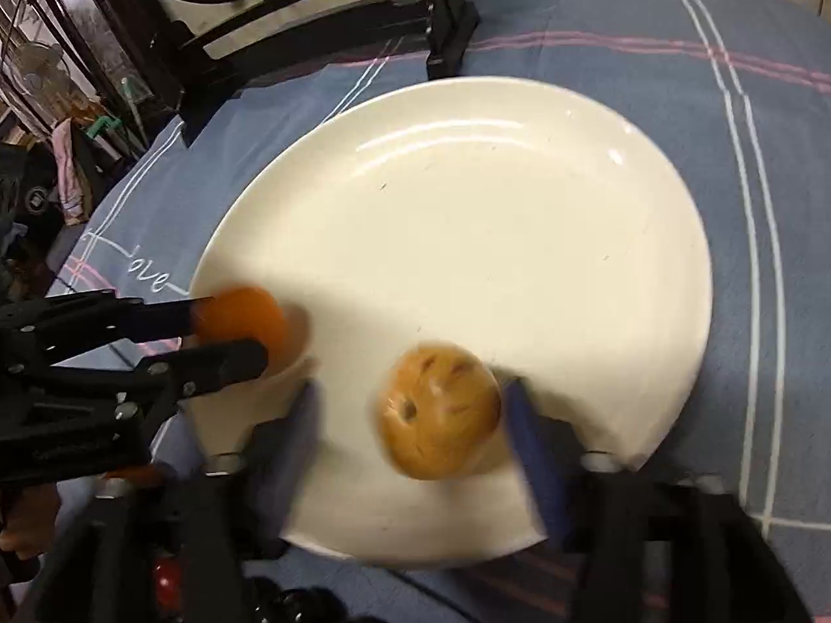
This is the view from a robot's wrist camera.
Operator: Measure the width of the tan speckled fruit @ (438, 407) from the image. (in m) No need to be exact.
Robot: Close to 0.03 m.
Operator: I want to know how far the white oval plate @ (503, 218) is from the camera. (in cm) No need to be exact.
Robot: Maybe 19 cm.
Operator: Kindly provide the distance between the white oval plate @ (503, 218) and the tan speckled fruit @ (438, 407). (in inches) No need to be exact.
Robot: It's about 5 in.
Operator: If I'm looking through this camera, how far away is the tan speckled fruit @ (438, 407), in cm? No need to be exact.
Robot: Close to 10 cm.
